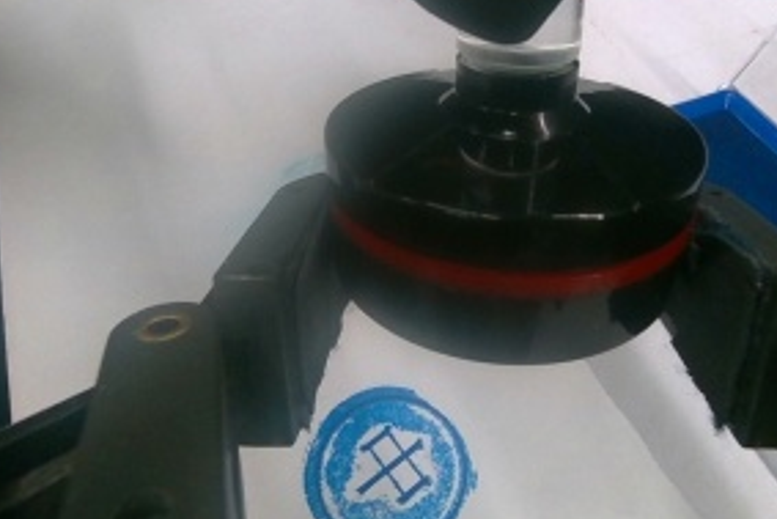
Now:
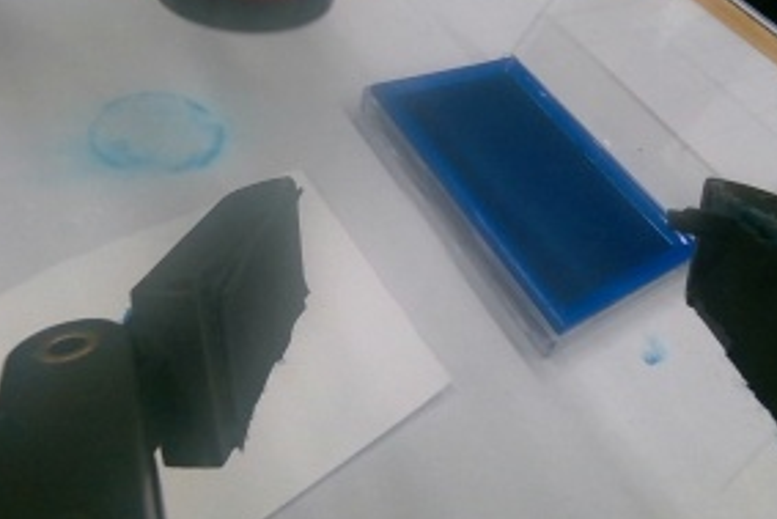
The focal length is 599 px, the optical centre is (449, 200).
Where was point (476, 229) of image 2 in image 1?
hidden
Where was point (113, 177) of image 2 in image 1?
hidden
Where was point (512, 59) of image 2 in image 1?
[731, 91]
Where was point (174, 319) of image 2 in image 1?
on the gripper
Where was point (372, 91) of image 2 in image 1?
hidden
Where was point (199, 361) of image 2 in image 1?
on the gripper
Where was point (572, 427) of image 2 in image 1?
out of view
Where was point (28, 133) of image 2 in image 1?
[213, 205]
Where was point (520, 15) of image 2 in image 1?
[723, 30]
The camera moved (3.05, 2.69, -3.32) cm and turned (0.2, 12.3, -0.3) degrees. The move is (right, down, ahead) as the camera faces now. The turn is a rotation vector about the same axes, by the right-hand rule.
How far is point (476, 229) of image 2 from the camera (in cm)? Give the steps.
Match in image 1: hidden, so can't triangulate
Estimated depth ≈ 22.6 cm
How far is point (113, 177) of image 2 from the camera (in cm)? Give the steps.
Match in image 1: hidden, so can't triangulate
Estimated depth ≈ 21.6 cm
